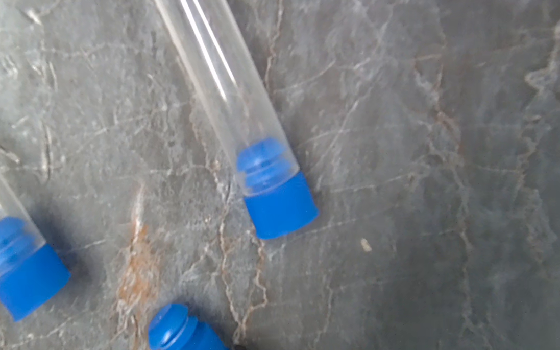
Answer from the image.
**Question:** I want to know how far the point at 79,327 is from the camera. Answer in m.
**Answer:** 0.085 meters.

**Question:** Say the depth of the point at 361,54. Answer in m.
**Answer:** 0.103 meters.

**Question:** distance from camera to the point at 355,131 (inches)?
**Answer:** 4.1 inches.

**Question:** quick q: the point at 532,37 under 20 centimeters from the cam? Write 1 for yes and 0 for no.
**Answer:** 1

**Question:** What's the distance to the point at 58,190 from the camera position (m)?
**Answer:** 0.079 meters.

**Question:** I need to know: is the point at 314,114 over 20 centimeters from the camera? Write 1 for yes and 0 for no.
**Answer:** 0

